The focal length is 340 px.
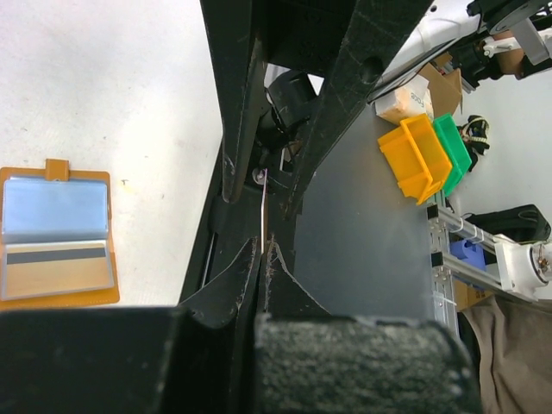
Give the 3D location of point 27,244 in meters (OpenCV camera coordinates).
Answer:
(-0.247, 0.034, 0.335)

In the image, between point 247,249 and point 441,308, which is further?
point 441,308

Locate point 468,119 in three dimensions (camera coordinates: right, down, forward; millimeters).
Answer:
(1495, -702, 2583)

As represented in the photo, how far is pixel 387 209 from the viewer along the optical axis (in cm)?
71.1

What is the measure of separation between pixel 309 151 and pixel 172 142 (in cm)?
37.2

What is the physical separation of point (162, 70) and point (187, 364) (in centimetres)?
53.3

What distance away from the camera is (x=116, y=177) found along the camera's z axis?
41.4cm

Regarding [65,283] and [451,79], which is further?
[451,79]

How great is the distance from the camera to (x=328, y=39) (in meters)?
0.143

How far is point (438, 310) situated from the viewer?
0.705 meters

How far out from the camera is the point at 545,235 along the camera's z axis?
6.176 ft

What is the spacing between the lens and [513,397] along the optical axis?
813 millimetres

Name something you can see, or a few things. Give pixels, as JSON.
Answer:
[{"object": "credit card", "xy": [262, 216]}]

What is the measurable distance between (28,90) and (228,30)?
1.268ft

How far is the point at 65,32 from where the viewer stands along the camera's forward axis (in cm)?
43.1

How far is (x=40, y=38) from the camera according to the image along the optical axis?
16.19 inches

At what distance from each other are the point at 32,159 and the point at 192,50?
298 millimetres

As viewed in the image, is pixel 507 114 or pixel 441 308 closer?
pixel 441 308
